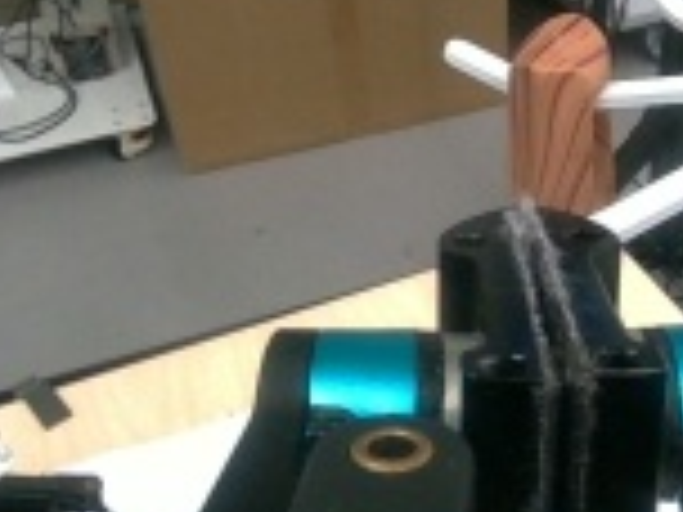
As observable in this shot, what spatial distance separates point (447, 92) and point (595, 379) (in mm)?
2099

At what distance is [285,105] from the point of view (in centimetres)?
202.6

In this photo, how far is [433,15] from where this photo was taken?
2.010 meters

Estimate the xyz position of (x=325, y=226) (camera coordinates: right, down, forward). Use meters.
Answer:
(-0.025, -0.055, 1.864)

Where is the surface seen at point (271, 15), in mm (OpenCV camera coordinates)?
(-130, -465, 1907)

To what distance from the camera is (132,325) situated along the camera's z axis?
1709 millimetres

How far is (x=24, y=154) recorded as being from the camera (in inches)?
84.87

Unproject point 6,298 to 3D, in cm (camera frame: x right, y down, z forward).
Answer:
(-59.6, 7.7, 180.6)

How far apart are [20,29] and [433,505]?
2.546 m

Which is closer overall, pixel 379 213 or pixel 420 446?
pixel 420 446

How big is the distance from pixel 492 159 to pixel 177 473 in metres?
1.462

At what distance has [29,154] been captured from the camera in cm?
215.7

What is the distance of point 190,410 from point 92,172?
1.500 m

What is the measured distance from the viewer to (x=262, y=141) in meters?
2.062

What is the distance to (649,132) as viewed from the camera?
4.887ft

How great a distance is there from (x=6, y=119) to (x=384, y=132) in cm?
81.1

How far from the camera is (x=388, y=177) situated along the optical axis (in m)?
1.973

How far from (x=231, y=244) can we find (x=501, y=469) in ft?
5.858

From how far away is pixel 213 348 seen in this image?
731mm
